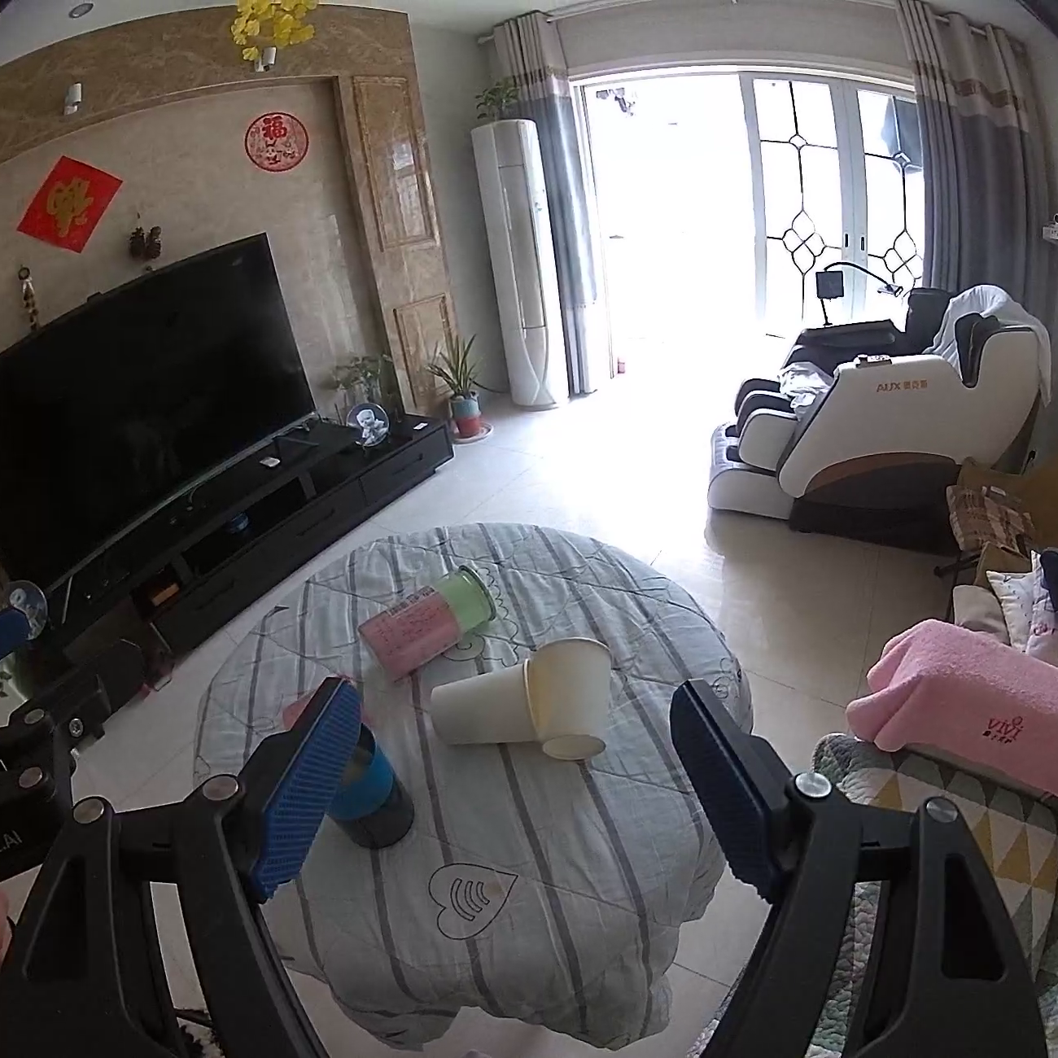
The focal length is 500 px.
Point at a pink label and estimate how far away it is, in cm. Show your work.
Pixel: (415, 630)
Endpoints: (375, 654), (449, 608)
Size in pixels = sqrt((449 - 375)^2 + (654 - 608)^2) = 87 px
Real size ≈ 8.4 cm
Depth = focal length * real size / size in pixels = 500 * 8.4 / 87 = 48.3 cm
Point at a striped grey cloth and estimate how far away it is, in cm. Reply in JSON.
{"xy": [537, 894], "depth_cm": 30.5}
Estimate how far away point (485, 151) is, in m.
1.965
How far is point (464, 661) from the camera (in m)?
0.500
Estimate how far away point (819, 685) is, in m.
1.165
